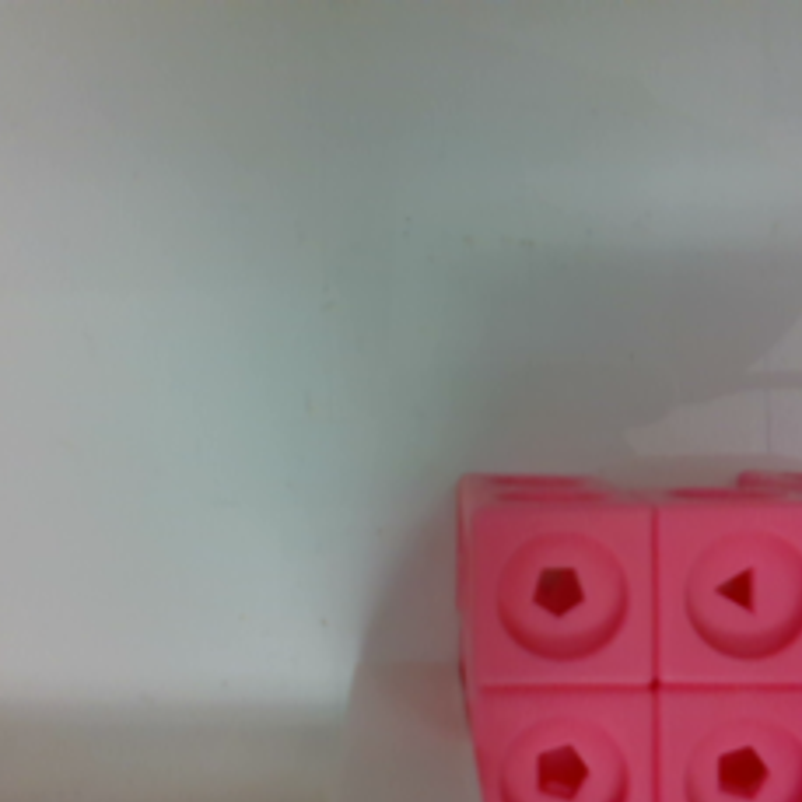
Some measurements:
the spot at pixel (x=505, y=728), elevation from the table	40 mm.
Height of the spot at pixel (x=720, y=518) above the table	38 mm.
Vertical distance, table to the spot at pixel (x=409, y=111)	0 mm.
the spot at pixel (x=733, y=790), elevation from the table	37 mm.
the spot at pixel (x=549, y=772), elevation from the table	38 mm.
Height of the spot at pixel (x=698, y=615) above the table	38 mm.
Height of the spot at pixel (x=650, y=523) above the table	39 mm.
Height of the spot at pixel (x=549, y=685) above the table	40 mm.
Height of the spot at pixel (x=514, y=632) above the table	40 mm.
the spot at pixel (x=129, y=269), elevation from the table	0 mm.
